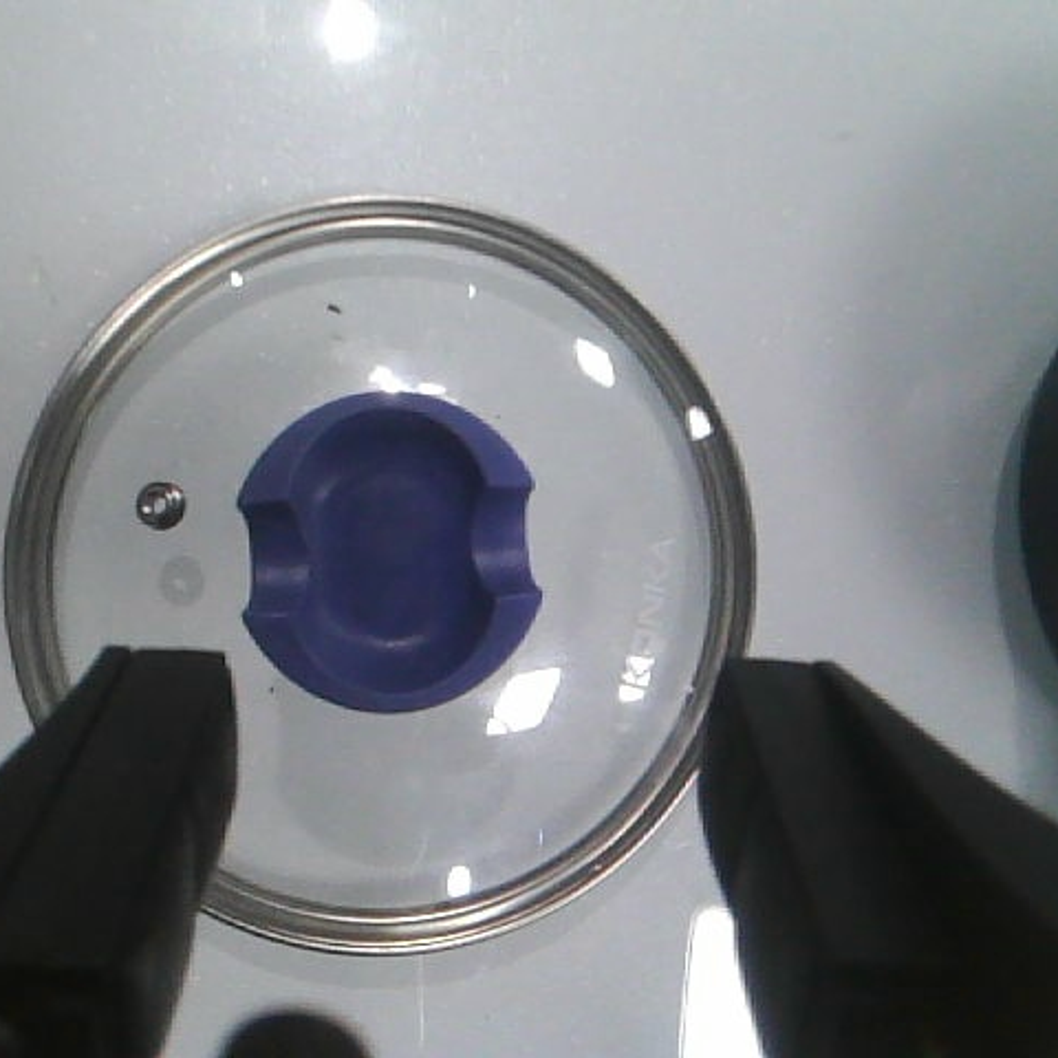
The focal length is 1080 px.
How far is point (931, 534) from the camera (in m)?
0.274
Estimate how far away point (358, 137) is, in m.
0.275
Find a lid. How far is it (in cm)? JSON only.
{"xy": [380, 452], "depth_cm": 21.2}
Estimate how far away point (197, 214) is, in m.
0.270
